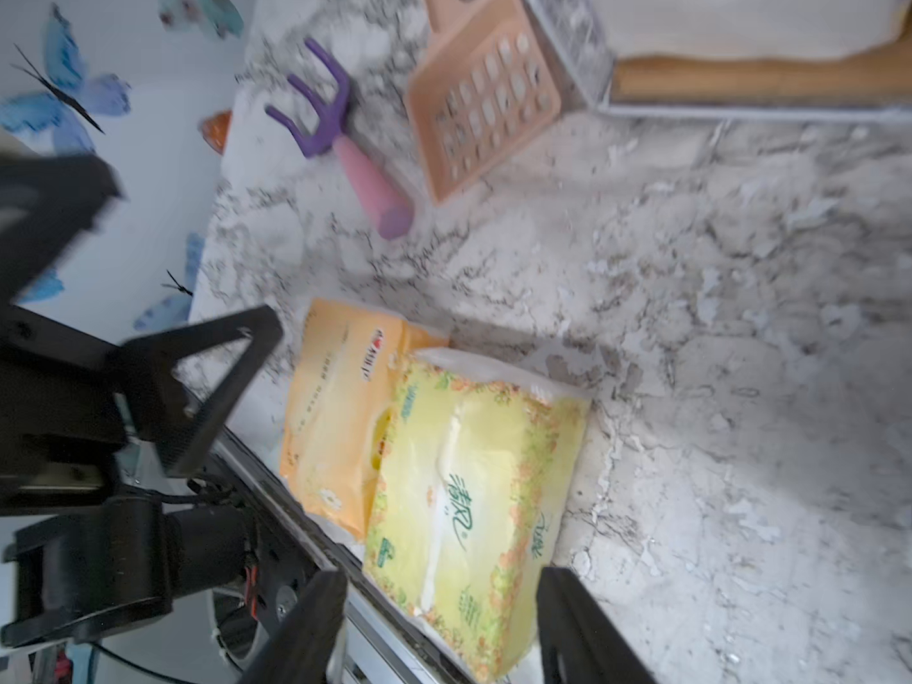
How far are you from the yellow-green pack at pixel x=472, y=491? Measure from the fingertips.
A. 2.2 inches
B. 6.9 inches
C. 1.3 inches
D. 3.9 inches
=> D
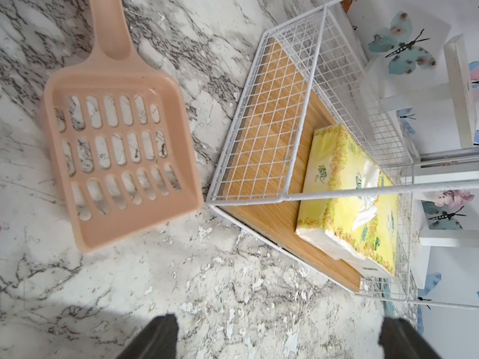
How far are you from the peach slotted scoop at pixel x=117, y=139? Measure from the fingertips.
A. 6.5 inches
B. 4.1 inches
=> A
